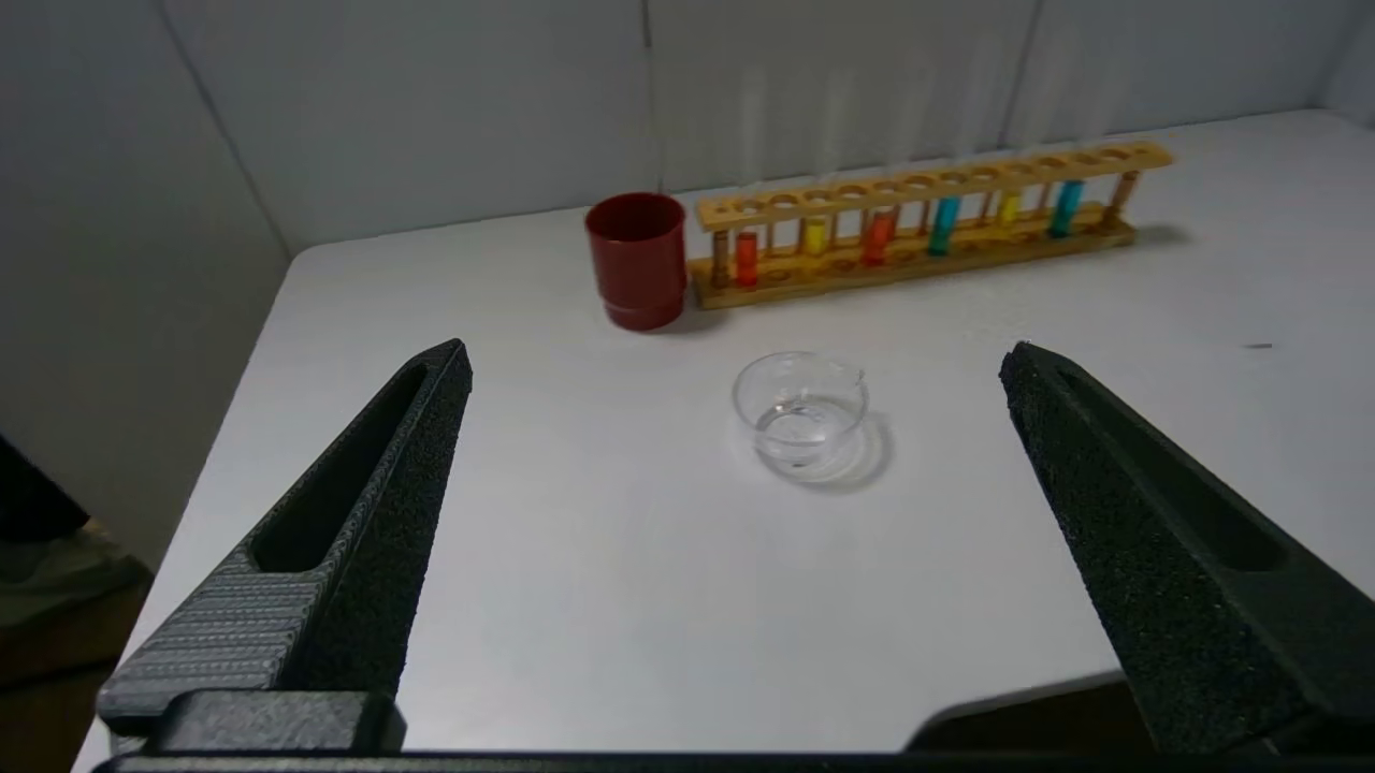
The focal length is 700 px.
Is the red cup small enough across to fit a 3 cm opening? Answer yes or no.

no

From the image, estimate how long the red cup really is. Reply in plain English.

Looks like 11.3 cm.

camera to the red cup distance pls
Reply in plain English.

Depth: 58.5 cm.

